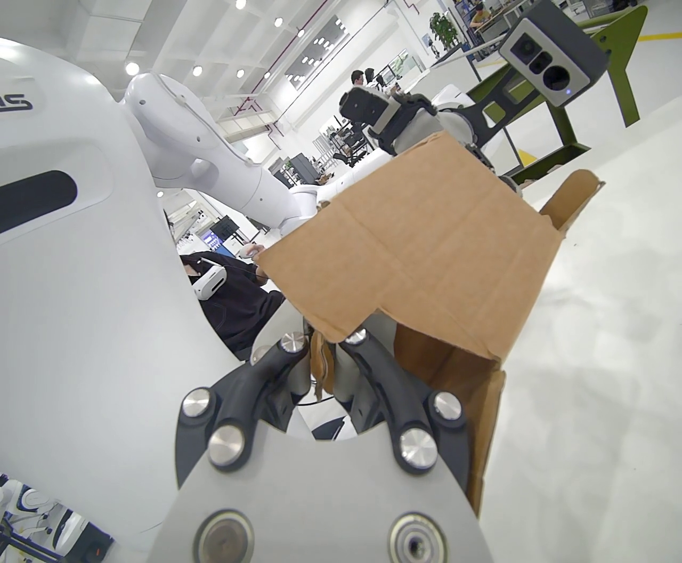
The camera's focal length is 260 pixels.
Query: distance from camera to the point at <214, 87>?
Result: Around 5.350 meters.
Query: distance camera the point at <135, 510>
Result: Around 0.204 meters.
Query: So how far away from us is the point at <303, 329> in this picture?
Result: Around 0.090 meters.
